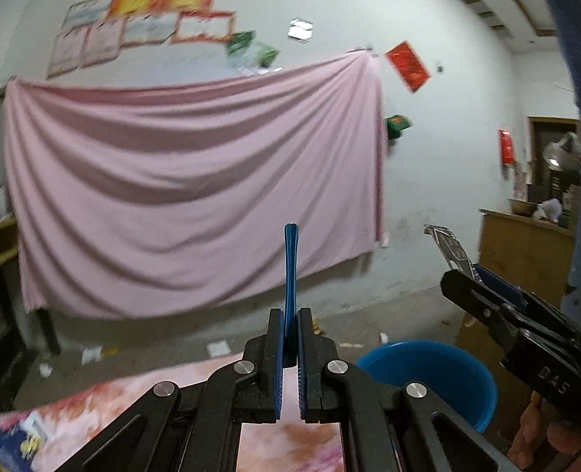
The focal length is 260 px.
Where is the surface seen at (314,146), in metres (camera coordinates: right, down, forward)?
(0.112, -0.413, 1.137)

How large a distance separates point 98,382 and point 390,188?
1780 mm

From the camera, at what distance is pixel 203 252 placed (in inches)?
39.86

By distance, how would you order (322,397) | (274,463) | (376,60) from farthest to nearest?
(376,60) > (274,463) > (322,397)

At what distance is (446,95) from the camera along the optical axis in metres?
1.490

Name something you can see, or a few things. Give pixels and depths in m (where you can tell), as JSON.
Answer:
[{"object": "floral tablecloth", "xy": [285, 458], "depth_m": 0.190}, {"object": "blue bin", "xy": [428, 374], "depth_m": 0.414}, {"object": "wooden cabinet", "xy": [524, 253]}, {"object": "pink sheet", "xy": [184, 203], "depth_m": 0.968}, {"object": "thin blue stick", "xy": [290, 270]}]

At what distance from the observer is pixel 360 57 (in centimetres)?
113.6

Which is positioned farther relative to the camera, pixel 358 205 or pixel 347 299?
pixel 347 299

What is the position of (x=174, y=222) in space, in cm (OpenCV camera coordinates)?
(-46.4, -5.8, 95.8)

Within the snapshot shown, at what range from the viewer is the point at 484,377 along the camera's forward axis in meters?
0.303

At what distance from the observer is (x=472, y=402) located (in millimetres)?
296

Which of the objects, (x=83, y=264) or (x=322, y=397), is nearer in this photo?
(x=322, y=397)

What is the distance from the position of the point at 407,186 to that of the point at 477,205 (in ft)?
3.243

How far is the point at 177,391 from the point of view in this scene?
0.206 ft

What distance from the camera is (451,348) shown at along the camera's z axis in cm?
39.9

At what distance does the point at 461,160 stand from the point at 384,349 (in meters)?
1.857

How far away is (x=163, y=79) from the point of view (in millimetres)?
857

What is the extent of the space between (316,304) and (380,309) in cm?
44.2
